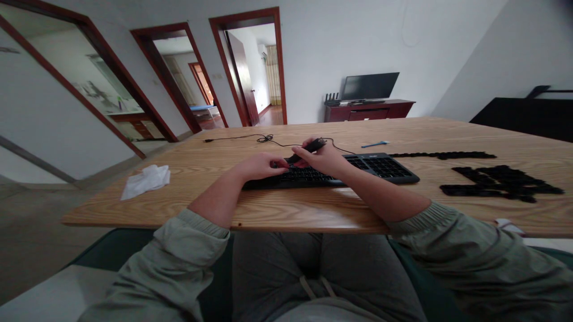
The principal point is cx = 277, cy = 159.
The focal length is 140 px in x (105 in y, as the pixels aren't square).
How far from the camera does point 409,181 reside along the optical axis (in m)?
0.32

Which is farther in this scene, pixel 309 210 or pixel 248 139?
pixel 248 139

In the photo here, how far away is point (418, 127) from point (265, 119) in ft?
14.51

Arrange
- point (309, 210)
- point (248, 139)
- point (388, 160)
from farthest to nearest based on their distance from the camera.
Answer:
point (248, 139) > point (388, 160) > point (309, 210)

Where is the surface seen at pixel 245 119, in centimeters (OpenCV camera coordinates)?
(-64.3, -106.9, 278.9)

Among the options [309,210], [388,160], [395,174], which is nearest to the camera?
[309,210]

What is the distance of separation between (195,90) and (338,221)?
689.6 centimetres

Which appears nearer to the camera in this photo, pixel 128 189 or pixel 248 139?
pixel 128 189

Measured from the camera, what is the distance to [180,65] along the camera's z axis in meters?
4.64

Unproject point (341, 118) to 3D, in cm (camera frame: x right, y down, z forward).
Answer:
(102.6, -86.4, 222.6)

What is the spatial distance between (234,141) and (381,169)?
0.57 metres

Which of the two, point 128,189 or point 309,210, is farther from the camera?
point 128,189

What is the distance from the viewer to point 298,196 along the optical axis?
1.012 feet

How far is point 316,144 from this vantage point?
0.27 meters

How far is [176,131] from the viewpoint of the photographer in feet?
8.65

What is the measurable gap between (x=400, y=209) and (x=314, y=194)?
5.76 inches

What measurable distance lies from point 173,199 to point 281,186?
0.875ft

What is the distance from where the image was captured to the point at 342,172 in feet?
0.81

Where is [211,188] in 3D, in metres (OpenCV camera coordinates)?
(-0.126, 0.073, 0.264)

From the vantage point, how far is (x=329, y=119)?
2.25 meters

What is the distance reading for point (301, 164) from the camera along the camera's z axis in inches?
12.71

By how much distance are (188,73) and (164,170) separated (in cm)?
668.5

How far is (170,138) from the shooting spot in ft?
8.39
